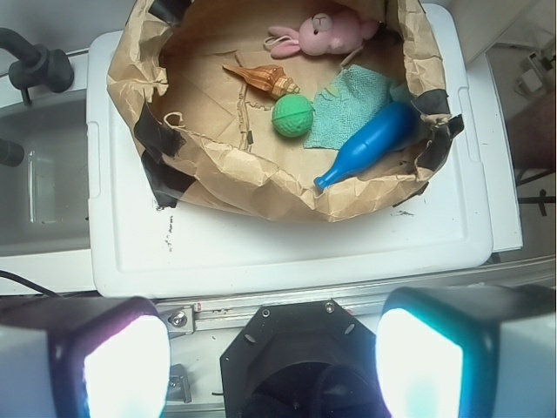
- camera range to the paper bin seen at (262,188): 196 millimetres
- distant one of pixel (59,285), pixel (214,22): pixel (59,285)
- more distant: pixel (262,180) or pixel (476,99): pixel (476,99)
- pixel (352,68) observed depth: 283 millimetres
- depth reading for pixel (44,57): 312 millimetres
- camera depth of pixel (358,240): 302 millimetres
